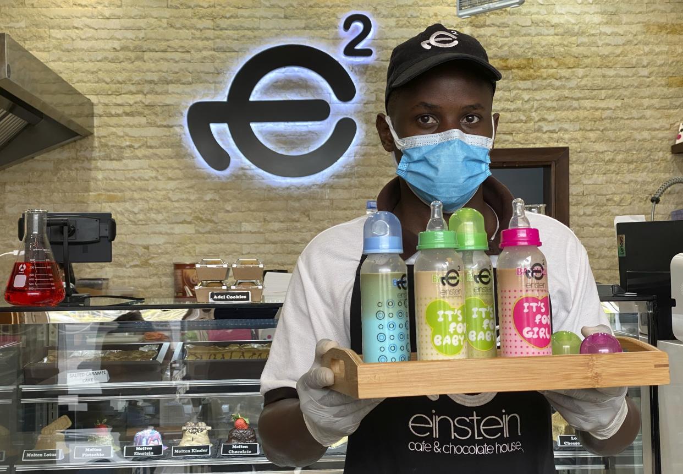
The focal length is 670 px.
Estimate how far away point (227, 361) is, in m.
2.236
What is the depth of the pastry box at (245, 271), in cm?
231.8
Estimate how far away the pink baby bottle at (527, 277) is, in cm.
96.5
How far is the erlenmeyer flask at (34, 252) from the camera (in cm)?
217.2
